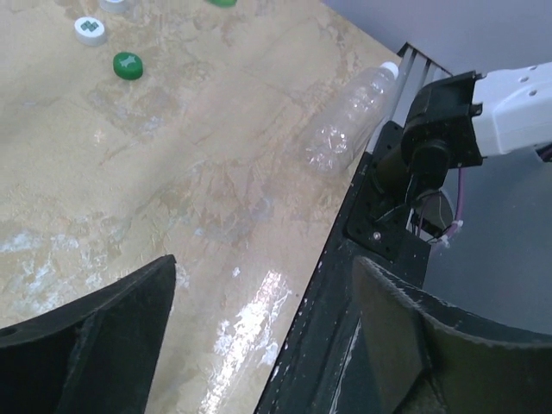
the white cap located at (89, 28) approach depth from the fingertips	31 centimeters.
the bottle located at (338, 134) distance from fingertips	25 centimeters.
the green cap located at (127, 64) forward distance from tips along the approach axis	27 centimeters.
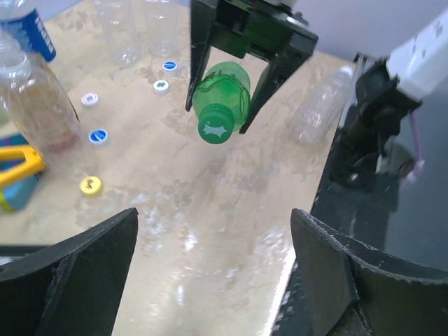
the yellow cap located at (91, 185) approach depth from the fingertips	17 centimeters.
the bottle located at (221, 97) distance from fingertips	14 centimeters.
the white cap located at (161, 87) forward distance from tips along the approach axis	39 centimeters.
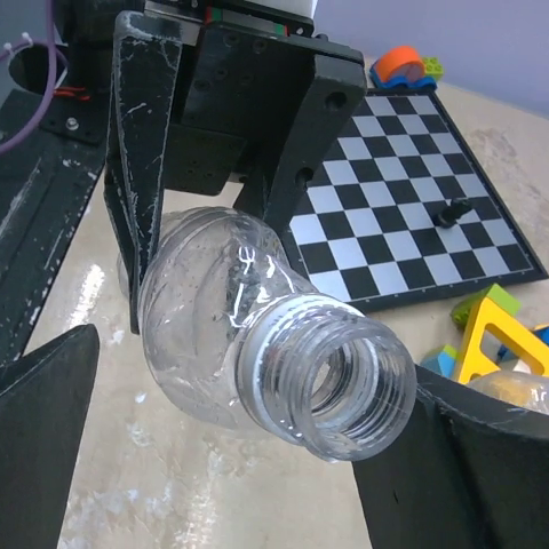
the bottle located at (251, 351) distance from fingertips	6 centimeters.
